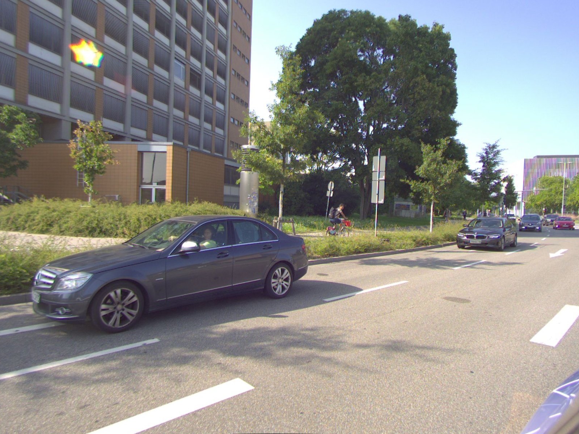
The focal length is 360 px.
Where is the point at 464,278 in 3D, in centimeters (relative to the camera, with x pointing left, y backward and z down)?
(-416, -871, 140)

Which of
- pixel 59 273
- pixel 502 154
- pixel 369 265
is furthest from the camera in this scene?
pixel 502 154

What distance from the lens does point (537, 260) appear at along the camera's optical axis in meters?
12.6

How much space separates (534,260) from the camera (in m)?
12.4

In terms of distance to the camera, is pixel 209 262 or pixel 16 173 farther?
pixel 16 173

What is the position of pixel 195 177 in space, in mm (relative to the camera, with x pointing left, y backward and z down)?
(6525, -24525, -2631)

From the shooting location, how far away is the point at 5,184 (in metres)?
23.7

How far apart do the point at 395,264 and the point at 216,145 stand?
44.5 metres

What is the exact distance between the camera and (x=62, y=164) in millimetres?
23785

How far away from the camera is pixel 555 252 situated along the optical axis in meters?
15.0

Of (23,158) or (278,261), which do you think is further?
(23,158)

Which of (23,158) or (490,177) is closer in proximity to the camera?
(23,158)

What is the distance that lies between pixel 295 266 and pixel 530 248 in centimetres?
1464

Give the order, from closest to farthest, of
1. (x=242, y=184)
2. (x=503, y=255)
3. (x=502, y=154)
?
(x=503, y=255) < (x=242, y=184) < (x=502, y=154)

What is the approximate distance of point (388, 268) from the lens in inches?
389

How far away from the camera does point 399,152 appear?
91.4ft

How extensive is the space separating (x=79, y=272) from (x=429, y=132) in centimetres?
2988

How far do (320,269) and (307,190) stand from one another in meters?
33.4

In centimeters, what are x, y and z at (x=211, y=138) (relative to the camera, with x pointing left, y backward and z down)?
(1097, -5016, -1063)

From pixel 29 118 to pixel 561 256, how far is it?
28.2 metres

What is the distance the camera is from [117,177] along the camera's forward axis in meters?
23.0

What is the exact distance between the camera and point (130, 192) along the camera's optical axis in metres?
22.8

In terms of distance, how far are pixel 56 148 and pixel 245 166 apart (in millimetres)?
19970
